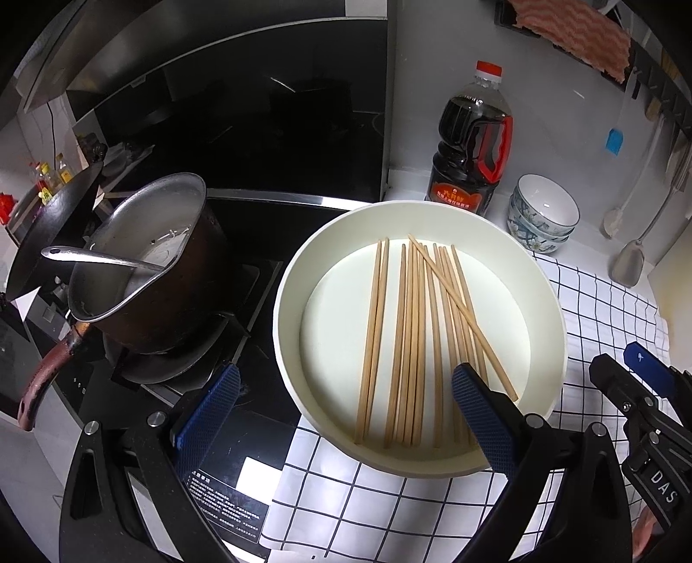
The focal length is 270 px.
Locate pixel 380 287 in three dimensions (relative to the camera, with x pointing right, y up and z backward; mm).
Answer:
(38, 3, -295)

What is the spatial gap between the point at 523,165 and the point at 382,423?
0.436 metres

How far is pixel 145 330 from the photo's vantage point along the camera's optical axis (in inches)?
7.08

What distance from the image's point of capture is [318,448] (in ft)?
0.716

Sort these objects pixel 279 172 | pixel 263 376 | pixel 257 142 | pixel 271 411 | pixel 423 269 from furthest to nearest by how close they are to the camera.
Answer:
pixel 279 172 > pixel 257 142 > pixel 423 269 > pixel 263 376 > pixel 271 411

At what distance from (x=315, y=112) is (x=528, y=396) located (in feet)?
1.388

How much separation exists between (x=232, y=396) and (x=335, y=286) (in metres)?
0.213

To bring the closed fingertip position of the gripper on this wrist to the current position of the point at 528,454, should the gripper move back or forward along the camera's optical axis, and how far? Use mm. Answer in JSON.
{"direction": "back", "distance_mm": 81}

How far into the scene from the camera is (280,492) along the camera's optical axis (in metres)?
0.192

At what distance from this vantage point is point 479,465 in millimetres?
144

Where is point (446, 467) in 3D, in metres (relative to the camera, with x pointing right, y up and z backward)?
(0.076, -0.135, -0.159)

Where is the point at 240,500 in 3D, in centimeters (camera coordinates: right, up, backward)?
(-10.6, -21.0, -18.7)

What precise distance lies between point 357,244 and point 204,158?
351 millimetres

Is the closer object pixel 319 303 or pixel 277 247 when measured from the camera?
pixel 319 303

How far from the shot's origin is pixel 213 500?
183 millimetres

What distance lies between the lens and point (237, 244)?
0.382 meters

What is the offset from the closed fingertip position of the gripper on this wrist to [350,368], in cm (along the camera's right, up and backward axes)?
(0.5, -4.0, -11.6)

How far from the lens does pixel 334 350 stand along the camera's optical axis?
0.258m

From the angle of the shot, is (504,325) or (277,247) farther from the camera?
(277,247)

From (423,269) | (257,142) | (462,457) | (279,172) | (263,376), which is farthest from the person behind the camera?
(279,172)

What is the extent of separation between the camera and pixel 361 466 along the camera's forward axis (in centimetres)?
21.1

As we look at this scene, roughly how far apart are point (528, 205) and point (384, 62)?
265 millimetres

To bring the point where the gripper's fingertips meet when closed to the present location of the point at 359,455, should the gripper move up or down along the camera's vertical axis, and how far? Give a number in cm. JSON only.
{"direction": "down", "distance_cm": 7.7}

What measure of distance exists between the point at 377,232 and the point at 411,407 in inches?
8.10

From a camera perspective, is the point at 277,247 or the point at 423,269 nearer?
the point at 423,269

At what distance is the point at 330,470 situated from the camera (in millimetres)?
208

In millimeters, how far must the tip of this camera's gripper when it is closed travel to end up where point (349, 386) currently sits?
119
